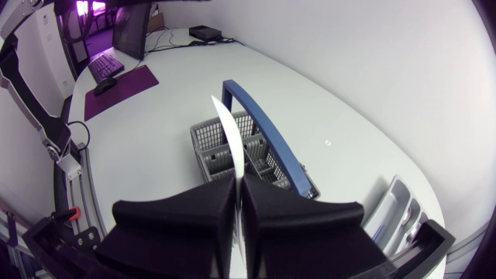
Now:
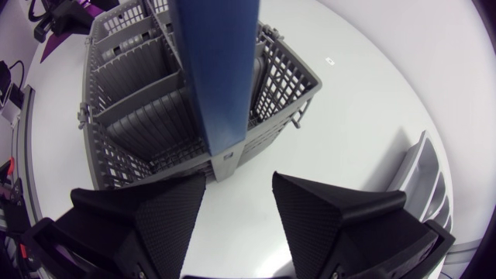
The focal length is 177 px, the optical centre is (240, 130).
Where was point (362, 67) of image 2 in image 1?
[350, 140]
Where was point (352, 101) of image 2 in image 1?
[342, 168]
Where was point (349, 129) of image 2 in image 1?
[341, 186]
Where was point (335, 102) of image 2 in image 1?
[331, 171]
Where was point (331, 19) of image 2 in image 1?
[327, 102]
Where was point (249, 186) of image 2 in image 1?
hidden
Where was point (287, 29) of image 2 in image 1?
[298, 121]
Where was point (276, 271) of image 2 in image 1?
hidden
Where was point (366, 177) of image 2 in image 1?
hidden
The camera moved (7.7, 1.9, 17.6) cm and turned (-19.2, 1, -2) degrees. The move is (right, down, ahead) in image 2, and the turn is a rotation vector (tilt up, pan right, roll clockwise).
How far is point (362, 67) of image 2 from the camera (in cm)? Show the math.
Match in image 1: (350, 140)
Lens distortion: too large to triangulate
Depth ~ 30.2 cm
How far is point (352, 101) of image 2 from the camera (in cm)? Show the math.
Match in image 1: (342, 168)
Lens distortion: too large to triangulate
Depth ~ 25.7 cm
